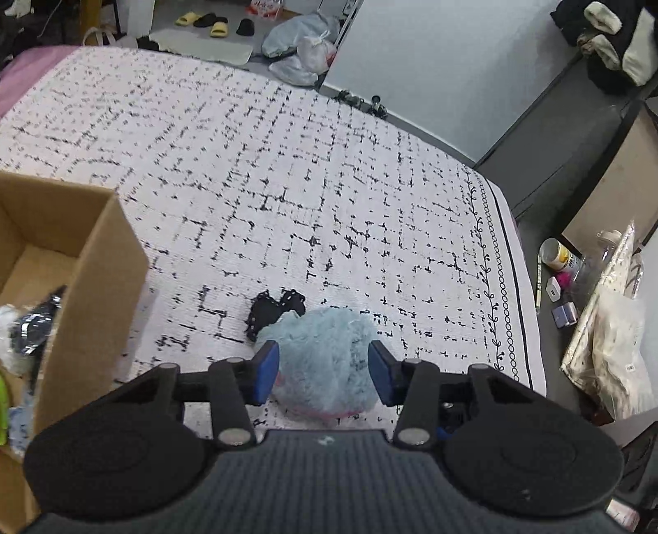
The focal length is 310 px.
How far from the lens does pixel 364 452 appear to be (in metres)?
0.055

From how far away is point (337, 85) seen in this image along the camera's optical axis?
124.1 cm

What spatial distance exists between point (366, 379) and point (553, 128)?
1349 mm

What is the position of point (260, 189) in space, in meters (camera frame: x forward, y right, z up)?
(0.310, -0.068, 0.090)

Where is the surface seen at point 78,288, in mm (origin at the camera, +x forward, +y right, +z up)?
(110, -116, -7)

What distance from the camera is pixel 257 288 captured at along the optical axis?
0.840ft

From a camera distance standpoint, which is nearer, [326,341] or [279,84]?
[326,341]

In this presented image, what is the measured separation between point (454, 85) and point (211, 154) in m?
1.288

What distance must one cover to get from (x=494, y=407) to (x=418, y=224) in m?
0.335

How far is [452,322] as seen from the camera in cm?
32.1

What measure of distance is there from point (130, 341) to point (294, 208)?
0.673 ft

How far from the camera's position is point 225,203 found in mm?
286

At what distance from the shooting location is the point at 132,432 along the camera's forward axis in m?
0.053

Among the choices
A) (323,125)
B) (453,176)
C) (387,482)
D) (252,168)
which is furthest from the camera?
(453,176)

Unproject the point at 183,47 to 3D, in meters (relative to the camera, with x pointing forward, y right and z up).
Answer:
(1.127, -0.730, 1.173)

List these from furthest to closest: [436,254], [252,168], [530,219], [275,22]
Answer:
1. [275,22]
2. [530,219]
3. [436,254]
4. [252,168]

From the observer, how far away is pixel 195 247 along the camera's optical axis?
0.252 m

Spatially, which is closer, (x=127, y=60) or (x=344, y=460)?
(x=344, y=460)

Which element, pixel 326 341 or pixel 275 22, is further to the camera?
pixel 275 22

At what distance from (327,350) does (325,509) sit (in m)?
0.144

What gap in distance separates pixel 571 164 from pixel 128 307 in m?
0.741

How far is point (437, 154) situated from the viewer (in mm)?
486

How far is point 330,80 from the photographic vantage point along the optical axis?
1223mm
